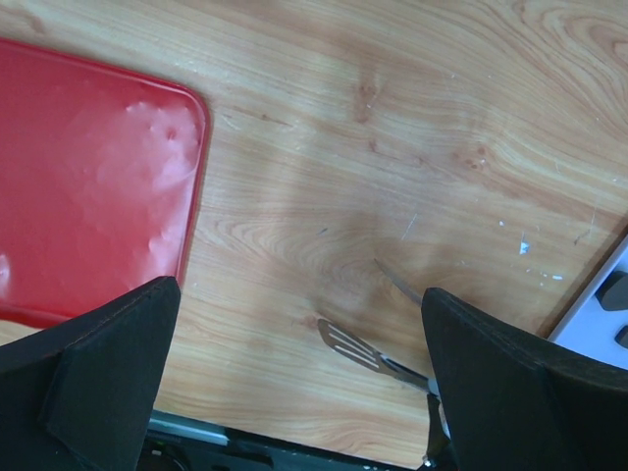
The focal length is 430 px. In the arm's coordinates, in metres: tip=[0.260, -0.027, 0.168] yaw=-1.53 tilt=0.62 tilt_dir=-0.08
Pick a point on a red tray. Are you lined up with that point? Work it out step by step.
Red tray: pixel (49, 142)
Going straight down, the gripper lands at: (284, 207)
Offset right in the picture ~ -0.155 m
Offset up in the picture ~ 0.044 m
Picture right, in the arm's axes = (cos(yaw), sin(yaw)) = (cos(-1.53), sin(-1.53)) = (0.041, -0.999)
Picture up, in the arm's axes = (-sin(yaw), cos(yaw)) = (0.999, 0.041)
Move = offset right * picture right + offset up * picture up = -0.155 * (0.041, -0.999) + 0.044 * (0.999, 0.041) = (0.038, 0.157) m
New position = tip + move = (0.260, -0.027) + (0.038, 0.157) = (0.298, 0.130) m
Length of the move = sqrt(0.038**2 + 0.157**2) = 0.162 m
Lined up (within 0.02 m)? 0.162 >= 0.02, so no
